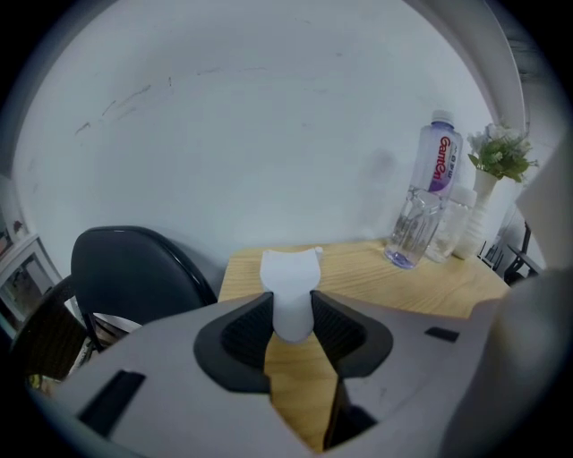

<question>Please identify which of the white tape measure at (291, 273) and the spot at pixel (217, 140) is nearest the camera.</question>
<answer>The white tape measure at (291, 273).</answer>
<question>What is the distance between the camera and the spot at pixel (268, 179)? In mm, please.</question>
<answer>About 167 millimeters.</answer>
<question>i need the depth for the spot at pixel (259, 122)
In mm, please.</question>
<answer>About 133 millimeters.</answer>
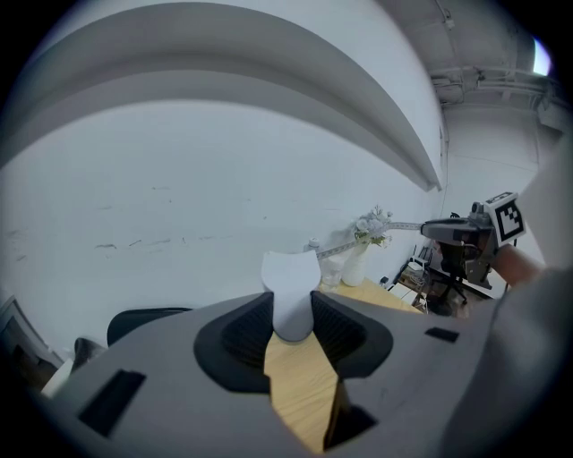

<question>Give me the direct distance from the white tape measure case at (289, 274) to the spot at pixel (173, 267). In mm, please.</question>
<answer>About 367 millimeters.</answer>
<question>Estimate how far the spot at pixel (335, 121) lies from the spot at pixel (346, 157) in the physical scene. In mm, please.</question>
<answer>About 141 millimeters.</answer>
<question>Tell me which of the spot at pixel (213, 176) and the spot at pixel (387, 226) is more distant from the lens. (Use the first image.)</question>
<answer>The spot at pixel (387, 226).</answer>
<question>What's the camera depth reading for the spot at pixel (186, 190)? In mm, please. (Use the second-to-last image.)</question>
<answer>About 154 millimeters.</answer>
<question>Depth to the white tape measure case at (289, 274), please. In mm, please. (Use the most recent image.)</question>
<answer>About 113 millimeters.</answer>
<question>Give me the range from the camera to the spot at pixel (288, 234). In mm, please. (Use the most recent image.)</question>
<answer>About 439 millimeters.</answer>
